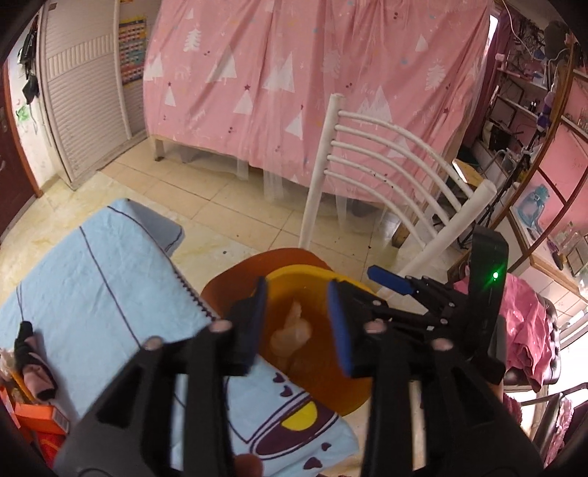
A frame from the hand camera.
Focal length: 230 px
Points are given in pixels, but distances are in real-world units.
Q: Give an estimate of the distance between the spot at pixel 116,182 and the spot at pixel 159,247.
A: 1.762 m
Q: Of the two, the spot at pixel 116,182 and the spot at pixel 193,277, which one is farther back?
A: the spot at pixel 116,182
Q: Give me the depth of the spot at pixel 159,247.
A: 0.226 m
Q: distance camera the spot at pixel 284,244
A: 1.214 m
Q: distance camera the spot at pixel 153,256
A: 0.211 m
